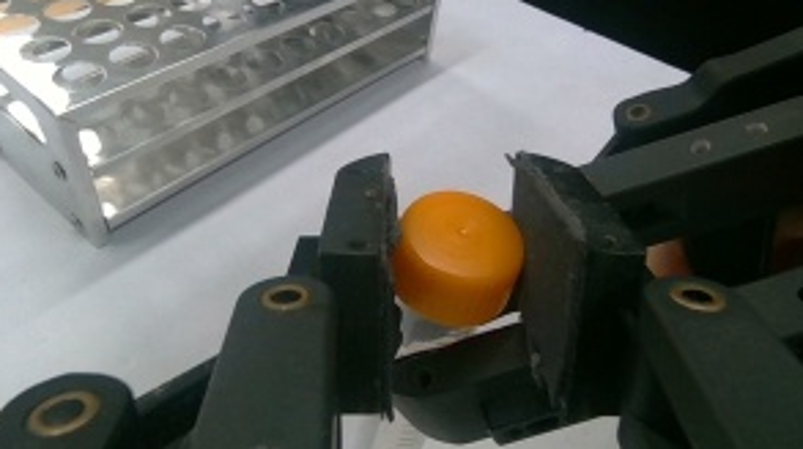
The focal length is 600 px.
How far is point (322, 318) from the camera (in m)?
0.068
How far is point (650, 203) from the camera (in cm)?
11.2
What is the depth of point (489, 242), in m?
0.093
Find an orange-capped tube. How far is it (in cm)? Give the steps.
Pixel: (459, 255)
Edge pixels: (435, 321), (476, 197)
Span in the image = √((476 - 435)² + (321 - 197)²) = 131 px
True span ≈ 2.1 cm
Distance = focal length · true span / span in the image = 600 · 2.1 / 131 = 9.6 cm
